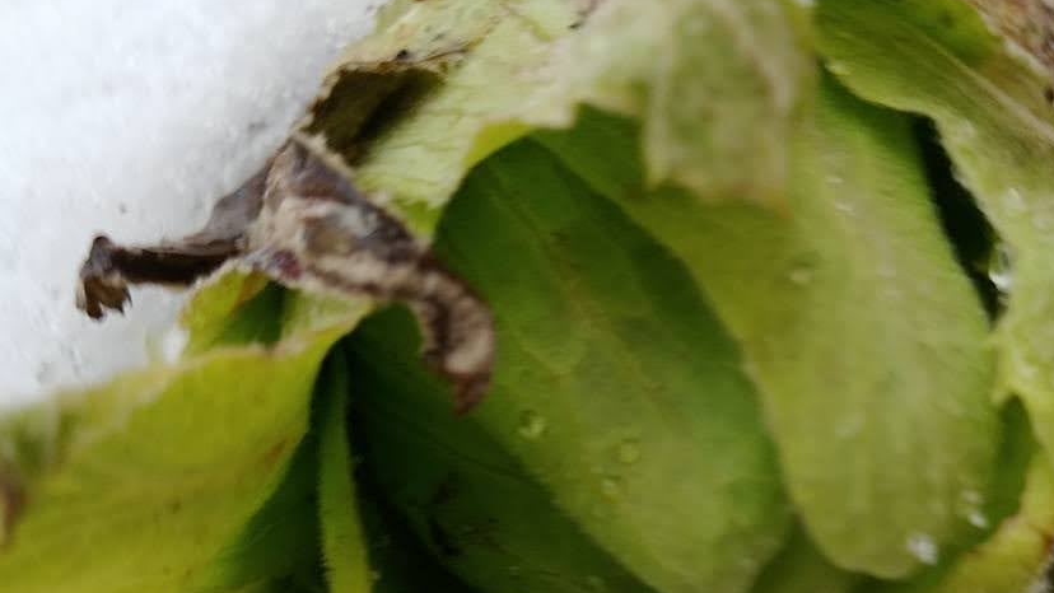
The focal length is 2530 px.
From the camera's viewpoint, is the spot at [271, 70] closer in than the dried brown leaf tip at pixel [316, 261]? no
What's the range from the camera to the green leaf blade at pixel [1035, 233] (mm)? 252 millimetres
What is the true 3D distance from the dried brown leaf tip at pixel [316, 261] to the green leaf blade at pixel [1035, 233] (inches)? 2.8 inches
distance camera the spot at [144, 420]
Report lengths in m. 0.234 metres
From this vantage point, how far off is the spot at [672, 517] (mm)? 249 millimetres
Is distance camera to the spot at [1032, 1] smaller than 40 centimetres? yes
